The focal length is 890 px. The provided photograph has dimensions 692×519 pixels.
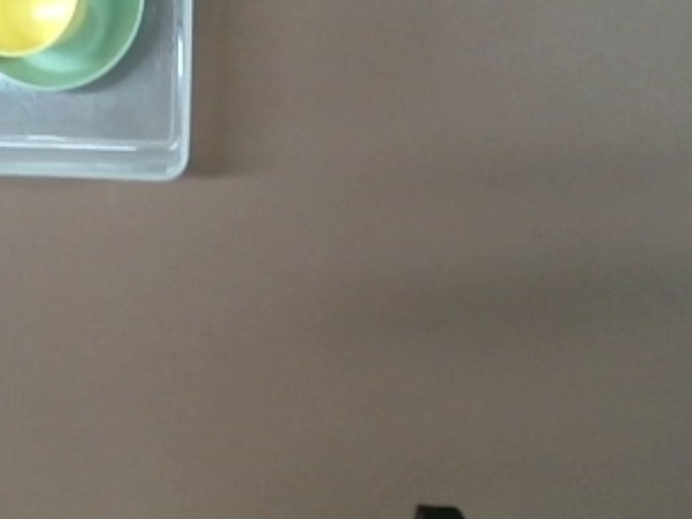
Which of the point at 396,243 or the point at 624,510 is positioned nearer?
the point at 396,243

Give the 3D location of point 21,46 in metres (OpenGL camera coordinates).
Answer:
(-0.190, 0.125, -0.496)

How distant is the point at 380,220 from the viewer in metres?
0.618

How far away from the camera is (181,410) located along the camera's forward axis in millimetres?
625

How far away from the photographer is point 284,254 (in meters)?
0.615

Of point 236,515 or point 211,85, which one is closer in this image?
point 211,85

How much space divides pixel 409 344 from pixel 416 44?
0.674ft

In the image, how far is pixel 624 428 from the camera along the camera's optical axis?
66.6 cm

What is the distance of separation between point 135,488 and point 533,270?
320 mm

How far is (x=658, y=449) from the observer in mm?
672

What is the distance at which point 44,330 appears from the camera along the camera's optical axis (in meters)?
0.603

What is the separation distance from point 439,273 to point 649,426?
0.615 feet

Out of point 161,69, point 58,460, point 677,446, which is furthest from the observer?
point 677,446

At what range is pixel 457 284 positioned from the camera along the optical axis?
0.633m

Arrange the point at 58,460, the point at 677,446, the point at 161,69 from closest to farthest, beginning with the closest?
1. the point at 161,69
2. the point at 58,460
3. the point at 677,446

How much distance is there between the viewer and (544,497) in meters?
0.669

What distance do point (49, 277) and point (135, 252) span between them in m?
0.064

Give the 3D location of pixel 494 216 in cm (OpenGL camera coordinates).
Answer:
(9.9, 3.0, -62.7)

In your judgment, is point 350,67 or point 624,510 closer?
point 350,67

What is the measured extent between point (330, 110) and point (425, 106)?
6.4 centimetres

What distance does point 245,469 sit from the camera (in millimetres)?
639

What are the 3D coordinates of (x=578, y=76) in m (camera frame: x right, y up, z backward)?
(0.153, 0.123, -0.617)

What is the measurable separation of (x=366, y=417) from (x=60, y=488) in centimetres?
22.7
